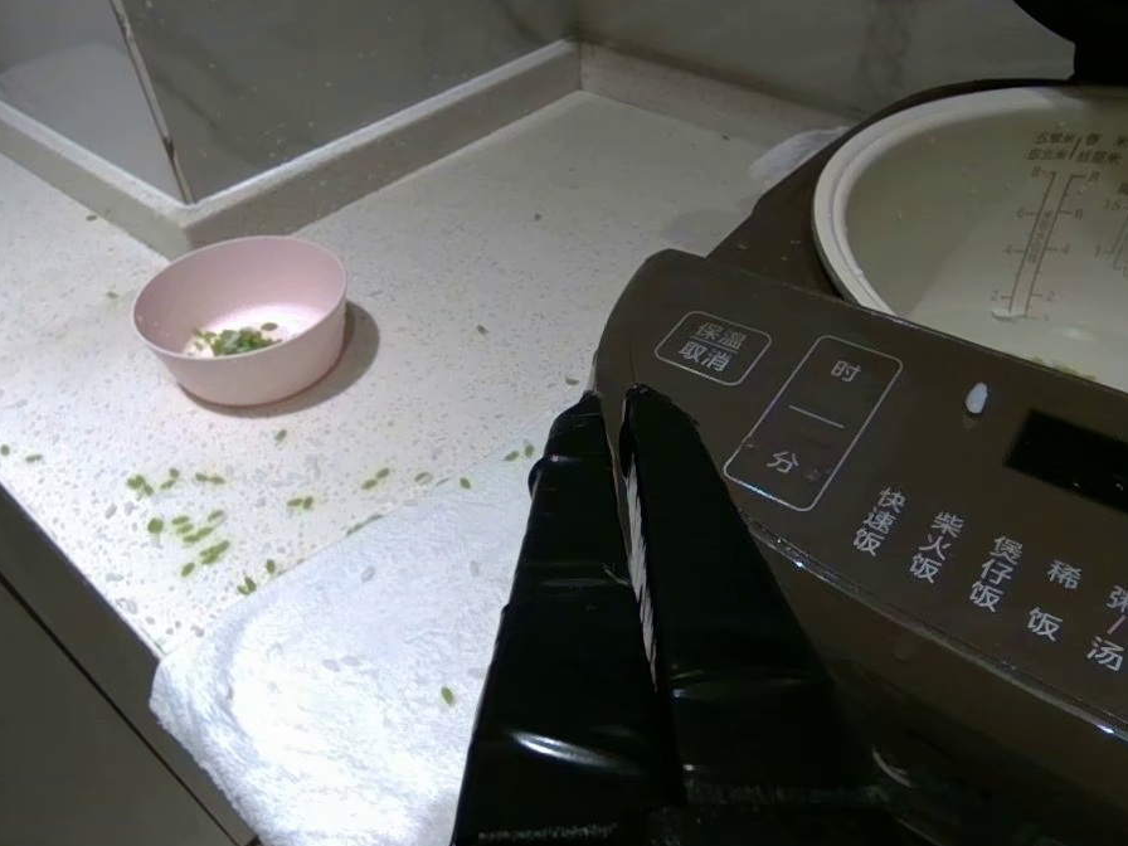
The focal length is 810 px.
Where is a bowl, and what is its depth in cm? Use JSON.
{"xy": [259, 283], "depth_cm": 50.4}
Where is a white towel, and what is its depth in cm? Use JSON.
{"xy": [298, 701], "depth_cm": 32.5}
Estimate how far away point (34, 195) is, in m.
0.626
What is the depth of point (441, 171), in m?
0.645
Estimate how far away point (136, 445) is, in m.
0.438
